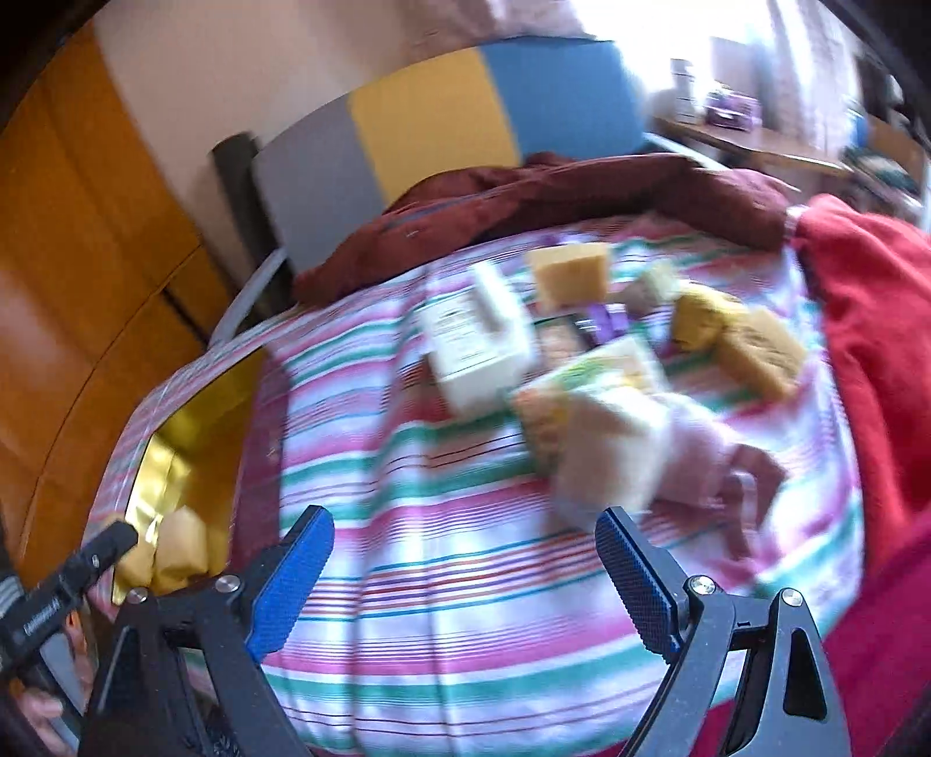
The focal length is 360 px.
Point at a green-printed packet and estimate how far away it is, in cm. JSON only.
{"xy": [588, 373], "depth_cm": 21.2}
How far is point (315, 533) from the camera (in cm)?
9.8
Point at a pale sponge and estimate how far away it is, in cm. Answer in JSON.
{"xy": [606, 460], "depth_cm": 16.2}
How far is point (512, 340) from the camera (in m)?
0.238
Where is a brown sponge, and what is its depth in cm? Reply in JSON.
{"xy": [763, 350], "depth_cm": 19.0}
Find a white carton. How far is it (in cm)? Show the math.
Position in the image: (478, 350)
Edge pixels: (430, 365), (529, 315)
Size in the image = √((529 − 430)² + (365 − 315)²) = 111 px
True size ≈ 7.7 cm
Distance = focal length × true size / size in the image = 360 × 7.7 / 111 = 25.0 cm
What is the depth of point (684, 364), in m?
0.240
